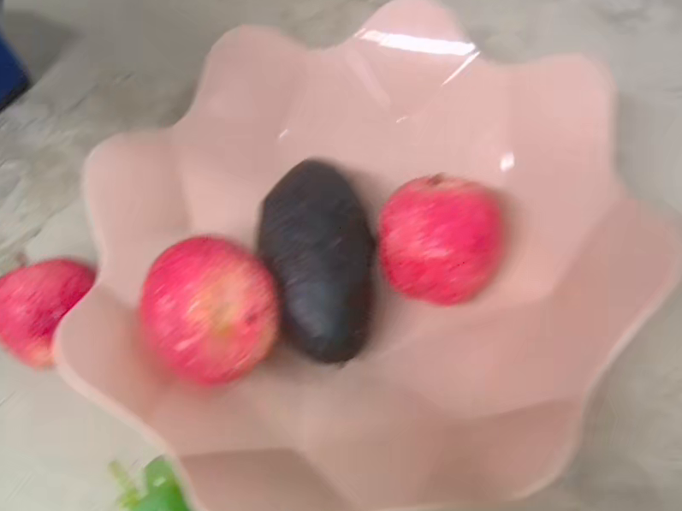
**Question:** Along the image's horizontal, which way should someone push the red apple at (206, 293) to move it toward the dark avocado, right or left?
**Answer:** right

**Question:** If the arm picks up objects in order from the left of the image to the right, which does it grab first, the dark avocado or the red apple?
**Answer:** the red apple

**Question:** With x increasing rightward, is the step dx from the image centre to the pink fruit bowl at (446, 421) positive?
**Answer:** yes

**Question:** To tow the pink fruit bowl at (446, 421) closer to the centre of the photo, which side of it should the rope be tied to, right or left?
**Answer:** left

